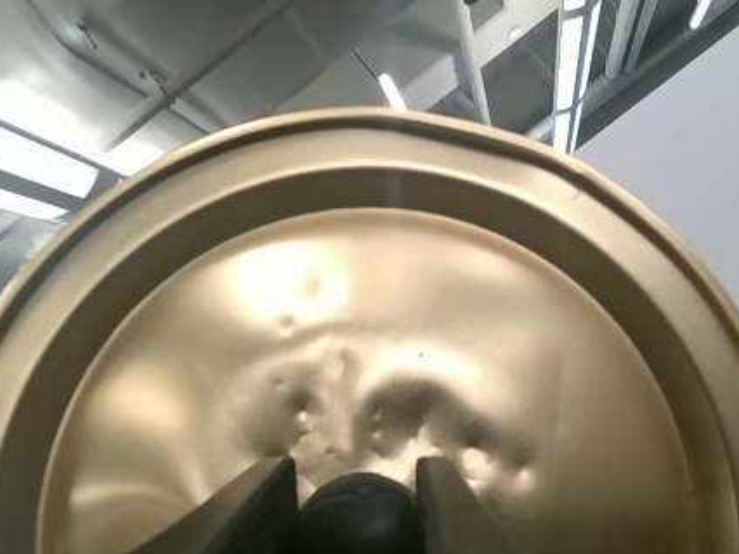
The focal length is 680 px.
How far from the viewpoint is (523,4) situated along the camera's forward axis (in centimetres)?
288.1

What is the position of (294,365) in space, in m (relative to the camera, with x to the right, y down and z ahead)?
(-0.016, 0.019, 0.145)

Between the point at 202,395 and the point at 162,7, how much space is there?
2.074m

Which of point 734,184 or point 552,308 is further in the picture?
point 734,184

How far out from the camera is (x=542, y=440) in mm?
136

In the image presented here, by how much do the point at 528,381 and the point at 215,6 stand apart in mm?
2126

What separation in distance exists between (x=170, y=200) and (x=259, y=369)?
4.1 centimetres

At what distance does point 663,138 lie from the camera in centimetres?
56.4

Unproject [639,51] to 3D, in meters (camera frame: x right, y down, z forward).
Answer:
(1.365, -1.143, 3.365)

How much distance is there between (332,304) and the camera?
0.147 m

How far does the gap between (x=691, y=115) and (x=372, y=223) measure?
0.502 m

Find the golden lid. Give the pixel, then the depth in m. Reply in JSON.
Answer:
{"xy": [384, 320], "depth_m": 0.146}

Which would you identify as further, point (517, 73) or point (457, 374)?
point (517, 73)

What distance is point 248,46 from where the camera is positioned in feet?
7.274

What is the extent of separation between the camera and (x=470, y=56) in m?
3.003

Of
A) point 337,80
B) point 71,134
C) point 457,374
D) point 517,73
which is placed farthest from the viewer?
point 517,73

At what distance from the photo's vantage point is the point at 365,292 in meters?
0.147

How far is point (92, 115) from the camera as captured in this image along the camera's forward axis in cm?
224.3
